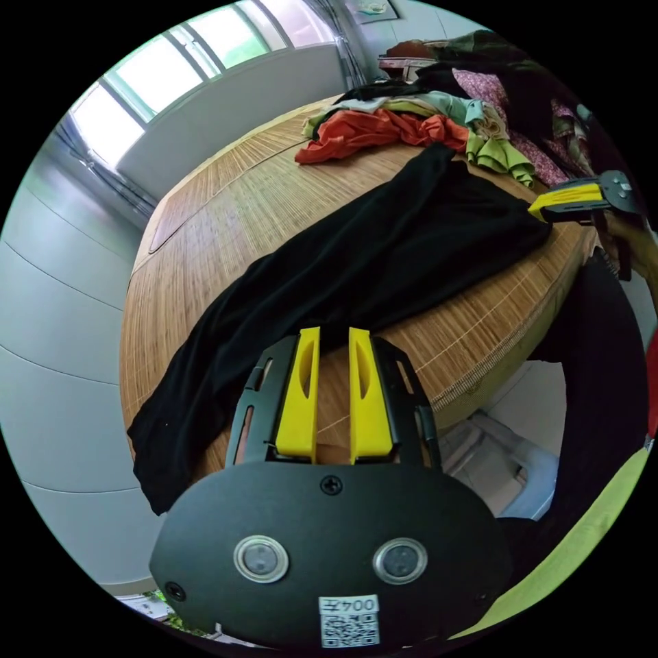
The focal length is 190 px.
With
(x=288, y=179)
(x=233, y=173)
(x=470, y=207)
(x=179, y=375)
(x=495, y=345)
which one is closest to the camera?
(x=495, y=345)

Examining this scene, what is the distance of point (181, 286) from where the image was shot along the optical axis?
0.383 m

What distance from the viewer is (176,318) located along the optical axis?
0.355m

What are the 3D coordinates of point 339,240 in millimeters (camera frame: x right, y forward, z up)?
(12, 241, 126)

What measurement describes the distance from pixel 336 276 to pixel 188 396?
307 mm

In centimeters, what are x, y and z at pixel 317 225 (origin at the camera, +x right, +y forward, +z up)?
(-2.0, 27.9, 17.4)

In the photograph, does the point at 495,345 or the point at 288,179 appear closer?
the point at 495,345

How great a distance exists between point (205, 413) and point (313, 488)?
0.282 m

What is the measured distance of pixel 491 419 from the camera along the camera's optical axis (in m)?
0.509

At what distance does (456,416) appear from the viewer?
0.203 meters

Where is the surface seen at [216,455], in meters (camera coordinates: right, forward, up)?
(-0.174, 0.231, -0.186)

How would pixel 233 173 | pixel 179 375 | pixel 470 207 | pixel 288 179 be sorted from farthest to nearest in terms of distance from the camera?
pixel 233 173, pixel 288 179, pixel 179 375, pixel 470 207

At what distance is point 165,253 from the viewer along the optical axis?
48.9 cm

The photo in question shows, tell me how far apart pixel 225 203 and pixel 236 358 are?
512mm

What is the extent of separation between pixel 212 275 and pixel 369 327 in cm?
34.1

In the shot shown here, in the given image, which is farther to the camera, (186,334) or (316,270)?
(186,334)

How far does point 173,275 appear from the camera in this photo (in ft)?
1.370

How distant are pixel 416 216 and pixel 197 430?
472 millimetres

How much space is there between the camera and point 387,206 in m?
0.249

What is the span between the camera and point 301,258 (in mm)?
267

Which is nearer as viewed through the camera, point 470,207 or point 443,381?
point 443,381

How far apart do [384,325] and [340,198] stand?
0.273 m

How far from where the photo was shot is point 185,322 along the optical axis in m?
0.337
